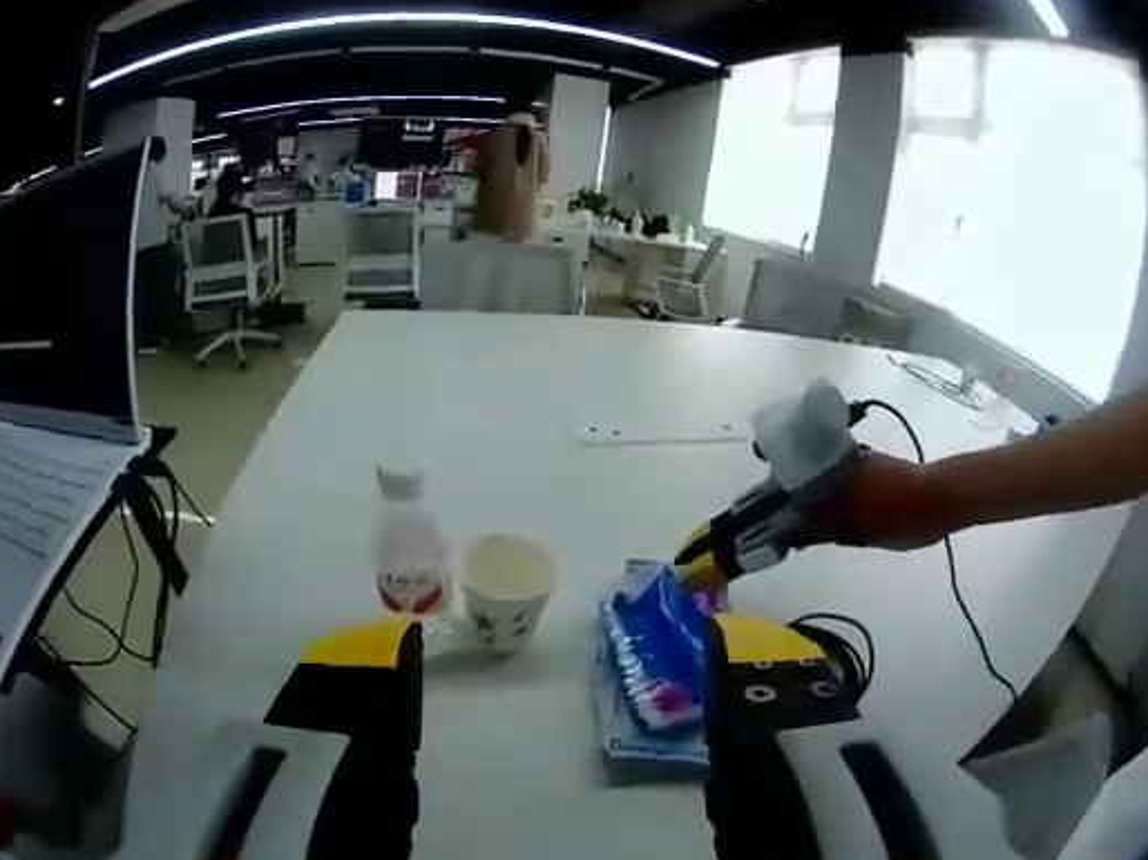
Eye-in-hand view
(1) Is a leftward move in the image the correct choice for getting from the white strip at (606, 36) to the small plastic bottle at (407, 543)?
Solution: yes
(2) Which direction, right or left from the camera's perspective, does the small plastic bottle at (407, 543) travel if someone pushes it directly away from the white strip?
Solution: left
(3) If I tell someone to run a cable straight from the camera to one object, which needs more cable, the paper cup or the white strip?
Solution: the white strip
